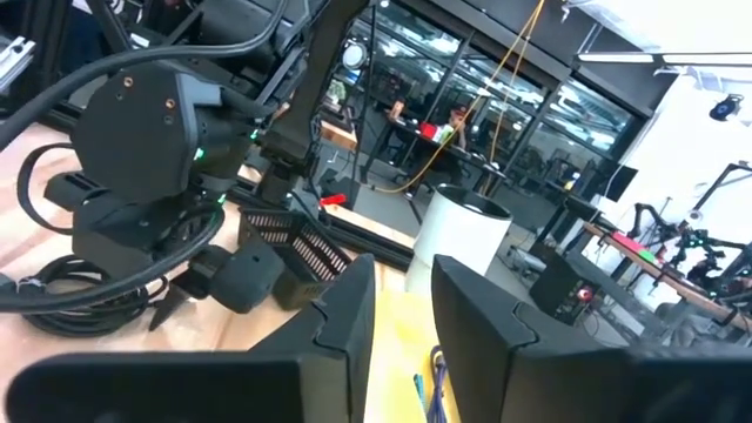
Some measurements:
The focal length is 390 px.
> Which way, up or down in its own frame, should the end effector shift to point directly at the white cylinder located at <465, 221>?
down
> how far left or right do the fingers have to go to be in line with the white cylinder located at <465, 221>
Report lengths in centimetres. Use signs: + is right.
10
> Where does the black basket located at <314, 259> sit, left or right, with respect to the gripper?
left
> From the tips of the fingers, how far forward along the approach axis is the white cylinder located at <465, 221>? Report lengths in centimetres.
33
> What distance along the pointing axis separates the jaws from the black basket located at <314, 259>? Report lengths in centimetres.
38
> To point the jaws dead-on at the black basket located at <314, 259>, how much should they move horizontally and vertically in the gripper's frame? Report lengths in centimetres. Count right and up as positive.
-10, -20
